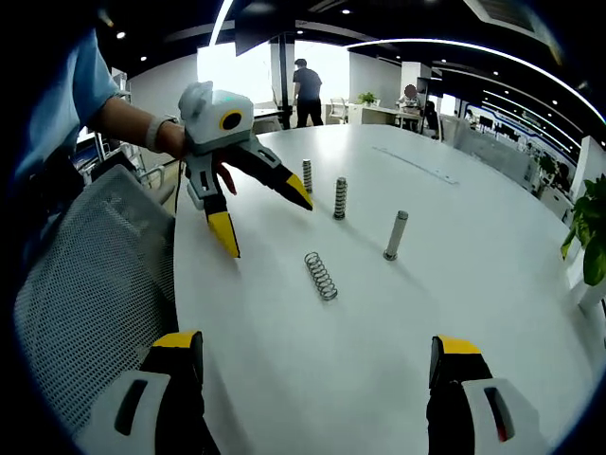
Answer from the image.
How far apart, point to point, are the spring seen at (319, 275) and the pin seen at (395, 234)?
Approx. 3.5 inches.

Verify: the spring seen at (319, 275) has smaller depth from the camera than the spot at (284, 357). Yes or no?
No.

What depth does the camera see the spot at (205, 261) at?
Approx. 8.5 inches.

